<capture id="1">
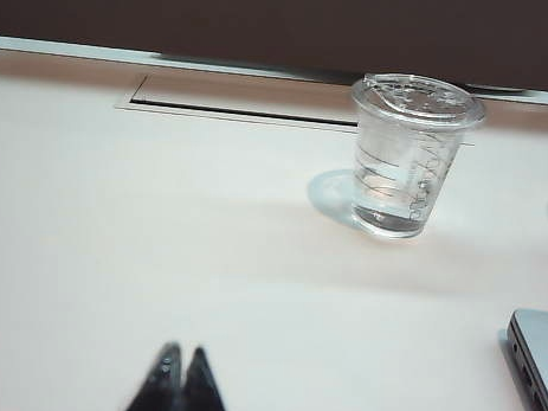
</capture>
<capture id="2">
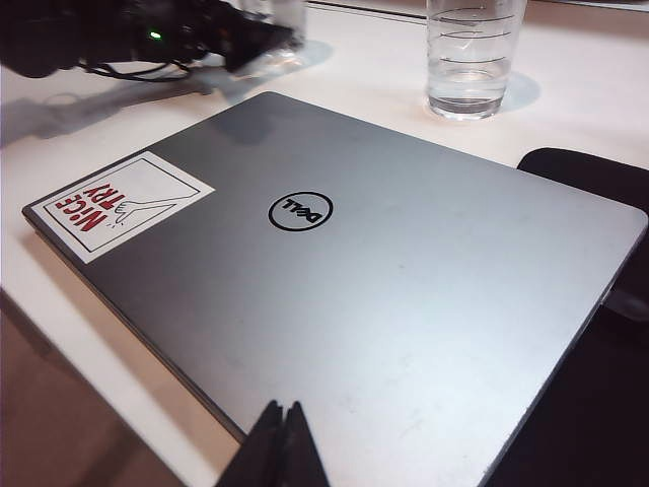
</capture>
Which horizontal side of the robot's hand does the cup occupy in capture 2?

right

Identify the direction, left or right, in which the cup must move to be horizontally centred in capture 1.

left

